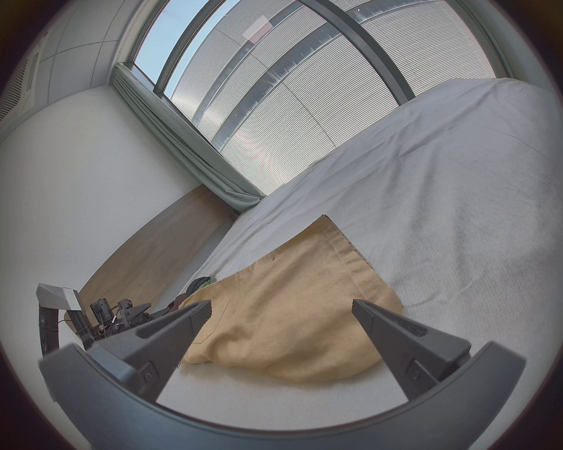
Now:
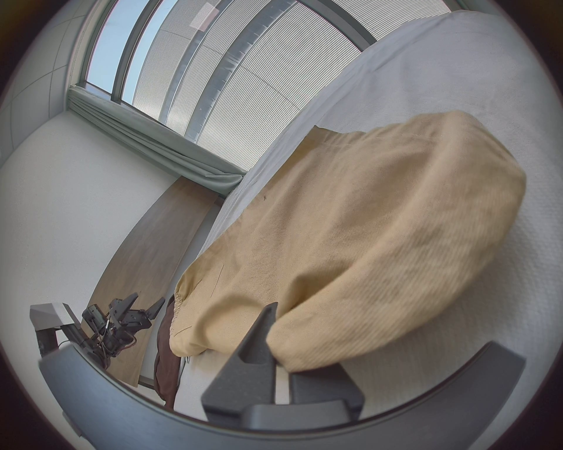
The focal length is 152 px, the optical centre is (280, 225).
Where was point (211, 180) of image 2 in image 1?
[230, 196]
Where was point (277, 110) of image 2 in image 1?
[305, 145]
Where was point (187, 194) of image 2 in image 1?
[205, 202]
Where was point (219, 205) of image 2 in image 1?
[232, 220]
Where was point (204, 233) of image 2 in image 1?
[212, 243]
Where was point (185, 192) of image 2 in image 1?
[203, 200]
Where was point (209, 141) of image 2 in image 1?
[236, 158]
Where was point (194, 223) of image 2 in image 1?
[205, 233]
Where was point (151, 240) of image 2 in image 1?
[161, 239]
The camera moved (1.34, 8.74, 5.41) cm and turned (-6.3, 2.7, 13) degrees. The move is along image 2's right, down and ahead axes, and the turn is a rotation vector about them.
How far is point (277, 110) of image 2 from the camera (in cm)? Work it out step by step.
Same point in image 1: (305, 145)
Lens distortion: too large to triangulate
Estimated depth ≈ 90.1 cm
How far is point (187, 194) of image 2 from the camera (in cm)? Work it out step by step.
Same point in image 1: (205, 202)
Lens distortion: too large to triangulate
Estimated depth ≈ 112.7 cm
